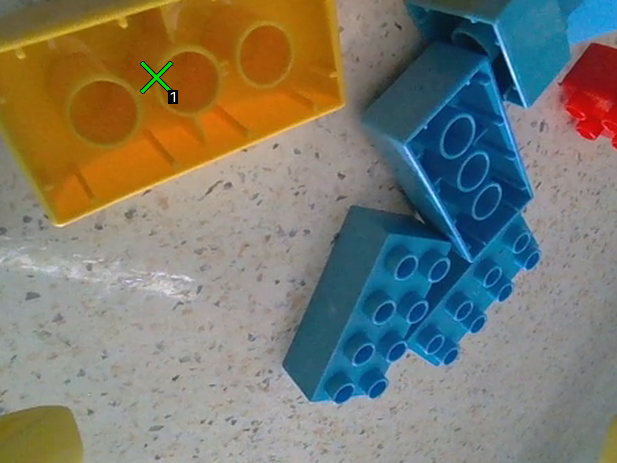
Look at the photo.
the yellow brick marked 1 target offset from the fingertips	Left 0.032 metres, then up 0.057 metres, then forward 0.027 metres
